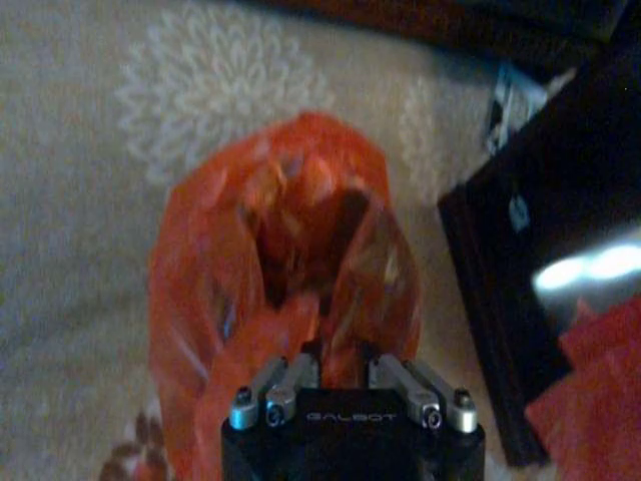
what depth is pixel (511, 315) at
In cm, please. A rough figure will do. About 64 centimeters
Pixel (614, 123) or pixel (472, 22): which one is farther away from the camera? Pixel (472, 22)
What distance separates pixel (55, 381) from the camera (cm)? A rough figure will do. About 42 centimeters
